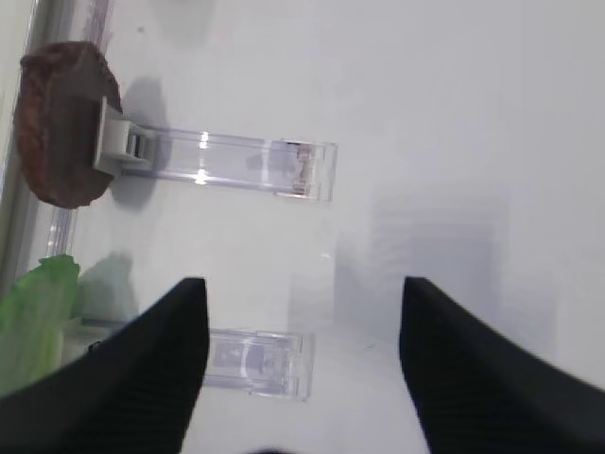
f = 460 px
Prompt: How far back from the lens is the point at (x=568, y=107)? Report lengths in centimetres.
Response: 30.9 cm.

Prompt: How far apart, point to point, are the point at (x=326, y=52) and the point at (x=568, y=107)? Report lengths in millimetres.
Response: 165 mm.

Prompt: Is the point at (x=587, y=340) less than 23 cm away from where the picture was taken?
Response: No.

